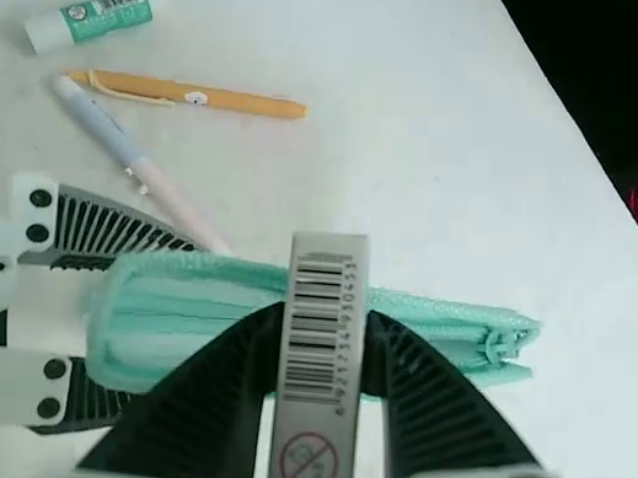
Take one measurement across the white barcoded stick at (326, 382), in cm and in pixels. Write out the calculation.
Real size ≈ 1.7 cm
Edges: (277, 378), (359, 386)
Size in the image = √((359 - 277)² + (386 - 378)²) = 82 px
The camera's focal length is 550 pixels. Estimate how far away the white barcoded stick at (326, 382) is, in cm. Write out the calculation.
Depth = focal length × real size / size in the image = 550 × 1.7 / 82 = 11.4 cm
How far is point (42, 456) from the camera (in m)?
0.288
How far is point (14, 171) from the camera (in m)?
0.300
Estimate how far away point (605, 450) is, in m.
0.453
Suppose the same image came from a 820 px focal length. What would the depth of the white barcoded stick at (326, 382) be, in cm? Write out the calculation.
Depth = focal length × real size / size in the image = 820 × 1.7 / 82 = 17.0 cm
